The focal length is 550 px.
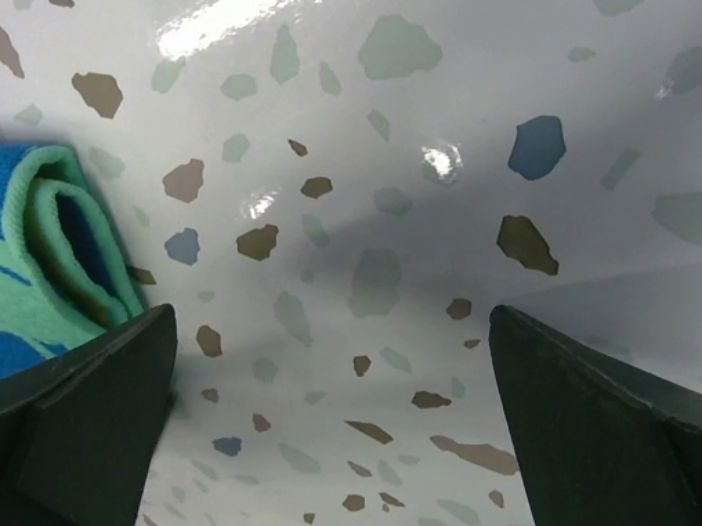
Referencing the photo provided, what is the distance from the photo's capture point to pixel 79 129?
0.179 m

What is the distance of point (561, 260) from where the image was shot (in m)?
0.138

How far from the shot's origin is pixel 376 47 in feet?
0.421

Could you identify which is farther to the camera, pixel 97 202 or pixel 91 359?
pixel 97 202

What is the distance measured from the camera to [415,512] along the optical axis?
8.45 inches

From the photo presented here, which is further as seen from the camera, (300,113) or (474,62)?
(300,113)

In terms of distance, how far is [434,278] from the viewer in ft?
0.510

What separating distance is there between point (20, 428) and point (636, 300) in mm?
133

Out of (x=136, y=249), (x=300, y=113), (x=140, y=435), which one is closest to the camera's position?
(x=140, y=435)

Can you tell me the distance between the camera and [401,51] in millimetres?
127

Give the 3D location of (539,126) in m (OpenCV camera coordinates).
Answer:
(0.043, -0.031, 0.124)

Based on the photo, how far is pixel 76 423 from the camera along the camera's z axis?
0.092 m

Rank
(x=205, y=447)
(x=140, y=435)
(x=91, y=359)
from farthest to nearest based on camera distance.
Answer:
1. (x=205, y=447)
2. (x=140, y=435)
3. (x=91, y=359)

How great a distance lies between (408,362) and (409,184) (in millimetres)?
62

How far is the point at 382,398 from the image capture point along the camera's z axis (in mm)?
189

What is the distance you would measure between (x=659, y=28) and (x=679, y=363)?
0.271 feet

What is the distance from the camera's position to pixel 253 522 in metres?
0.269

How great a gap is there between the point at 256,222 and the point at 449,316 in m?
0.066

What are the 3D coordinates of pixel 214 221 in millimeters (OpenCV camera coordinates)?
(-45, -14, 177)

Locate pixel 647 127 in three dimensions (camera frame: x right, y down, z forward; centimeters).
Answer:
(6.3, -2.9, 11.5)

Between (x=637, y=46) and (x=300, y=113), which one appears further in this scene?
(x=300, y=113)

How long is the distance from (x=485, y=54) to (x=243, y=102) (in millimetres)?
67

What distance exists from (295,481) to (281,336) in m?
0.081
